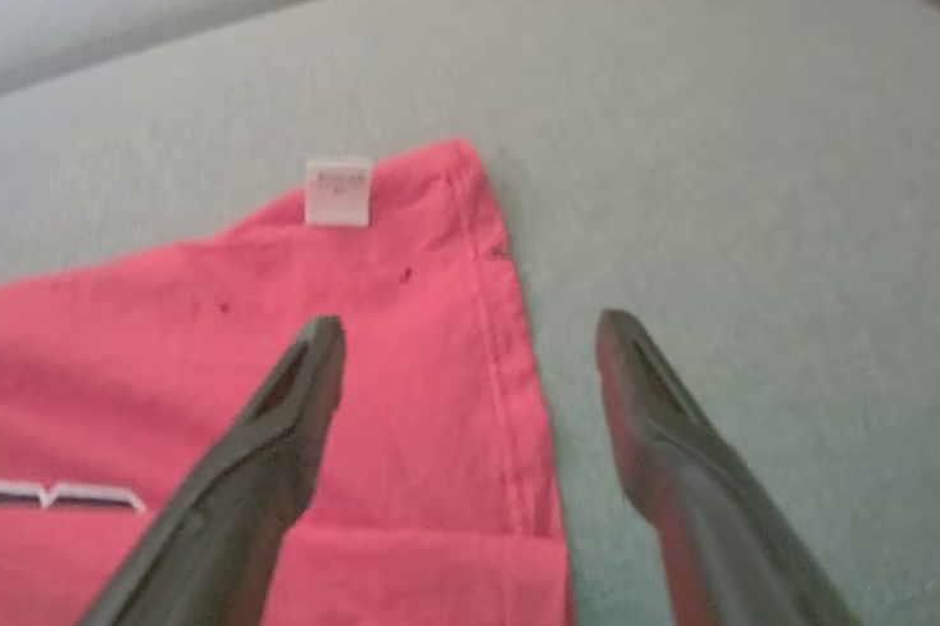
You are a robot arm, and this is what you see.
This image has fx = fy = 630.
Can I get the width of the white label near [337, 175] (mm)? 25 millimetres
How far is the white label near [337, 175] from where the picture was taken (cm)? 24.9 centimetres
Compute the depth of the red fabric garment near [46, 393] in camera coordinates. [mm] 221 millimetres
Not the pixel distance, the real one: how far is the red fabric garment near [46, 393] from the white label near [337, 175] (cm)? 13.0 centimetres
